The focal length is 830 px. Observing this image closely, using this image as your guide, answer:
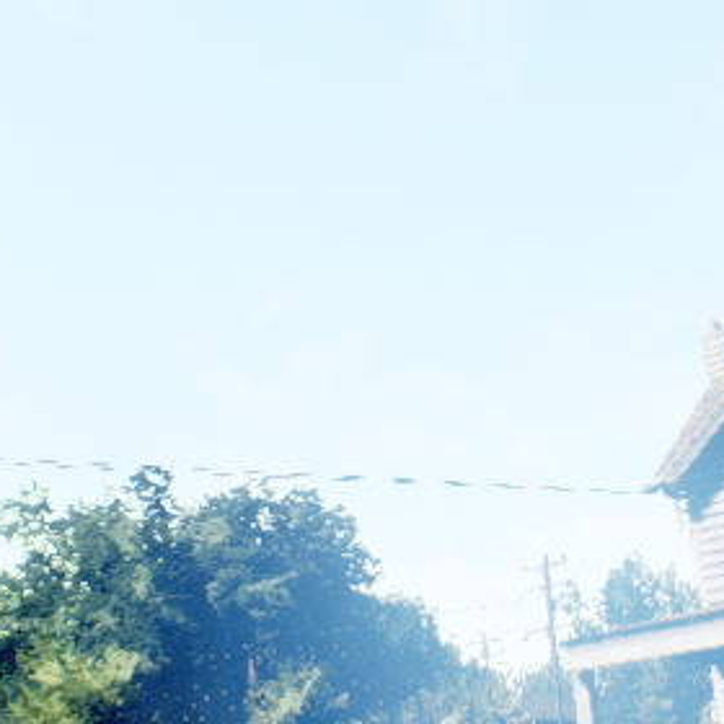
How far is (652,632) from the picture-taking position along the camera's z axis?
856 centimetres

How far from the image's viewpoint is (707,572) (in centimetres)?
1322

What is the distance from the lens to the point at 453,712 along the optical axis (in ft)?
96.0

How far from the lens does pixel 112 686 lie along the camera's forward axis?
62.5 ft

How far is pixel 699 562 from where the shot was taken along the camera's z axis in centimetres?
1337
